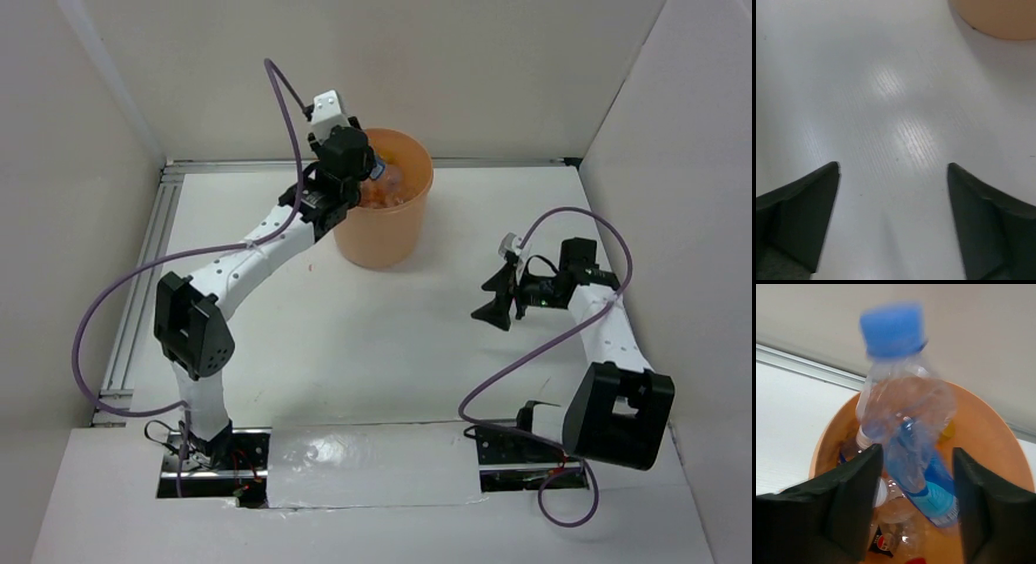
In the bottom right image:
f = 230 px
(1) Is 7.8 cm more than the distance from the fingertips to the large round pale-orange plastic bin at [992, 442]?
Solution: no
